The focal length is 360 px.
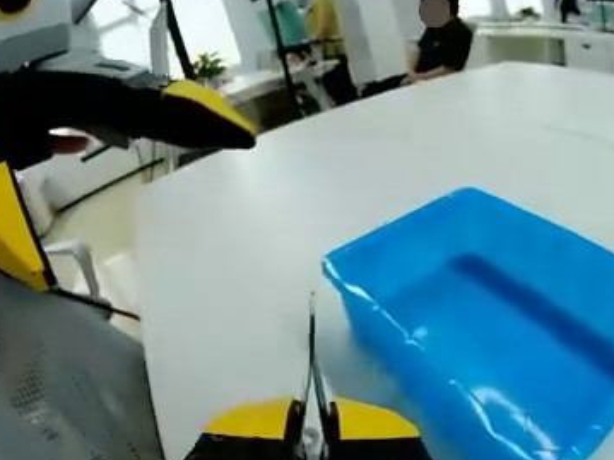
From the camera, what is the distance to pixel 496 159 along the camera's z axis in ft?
1.236

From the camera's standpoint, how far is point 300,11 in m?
1.616

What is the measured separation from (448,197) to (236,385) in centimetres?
18.2

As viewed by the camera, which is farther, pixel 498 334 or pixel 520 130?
pixel 520 130

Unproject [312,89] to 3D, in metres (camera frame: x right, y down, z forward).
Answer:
(0.032, -0.912, 2.228)

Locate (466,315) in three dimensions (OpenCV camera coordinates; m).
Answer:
(0.097, 0.052, 0.201)

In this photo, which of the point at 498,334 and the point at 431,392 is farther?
the point at 498,334

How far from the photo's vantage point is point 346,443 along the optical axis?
7.5cm

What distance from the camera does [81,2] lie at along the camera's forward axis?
0.719 meters

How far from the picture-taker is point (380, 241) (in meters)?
0.215

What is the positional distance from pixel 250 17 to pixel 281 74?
7.794 ft

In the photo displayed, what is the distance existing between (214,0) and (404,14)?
2.219 meters

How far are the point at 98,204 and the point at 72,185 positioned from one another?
0.597 meters

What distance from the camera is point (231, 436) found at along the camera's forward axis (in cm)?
7.6

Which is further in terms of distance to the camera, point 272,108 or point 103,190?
point 103,190

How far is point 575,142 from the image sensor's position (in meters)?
0.366

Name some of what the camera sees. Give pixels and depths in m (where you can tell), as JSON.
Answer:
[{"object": "thin tweezers", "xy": [308, 359]}, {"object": "blue container", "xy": [510, 334], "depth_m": 0.178}]

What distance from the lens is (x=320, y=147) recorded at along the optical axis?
1.834 feet
